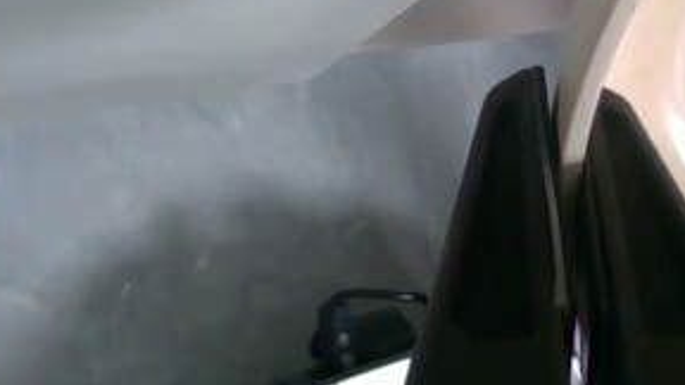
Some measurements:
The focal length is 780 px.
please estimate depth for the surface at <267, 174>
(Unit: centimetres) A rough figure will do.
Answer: Approximately 79 cm.
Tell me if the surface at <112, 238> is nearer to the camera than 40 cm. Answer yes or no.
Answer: No.
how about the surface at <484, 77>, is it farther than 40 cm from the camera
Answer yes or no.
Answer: Yes.
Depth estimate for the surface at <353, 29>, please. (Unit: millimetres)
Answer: Approximately 482 mm.
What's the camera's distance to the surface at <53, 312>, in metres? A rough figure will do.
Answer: Approximately 0.74 m.
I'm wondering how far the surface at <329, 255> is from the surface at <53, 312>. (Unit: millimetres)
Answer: Approximately 248 mm.
